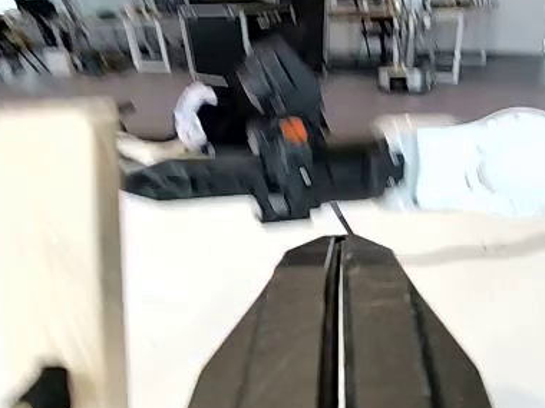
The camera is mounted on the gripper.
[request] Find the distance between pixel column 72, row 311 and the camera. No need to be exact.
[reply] approx. 174 mm
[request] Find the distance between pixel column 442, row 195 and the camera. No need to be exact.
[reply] approx. 260 mm
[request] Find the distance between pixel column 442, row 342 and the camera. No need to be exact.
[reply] approx. 60 mm
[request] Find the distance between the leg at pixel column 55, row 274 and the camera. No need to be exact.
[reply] approx. 174 mm
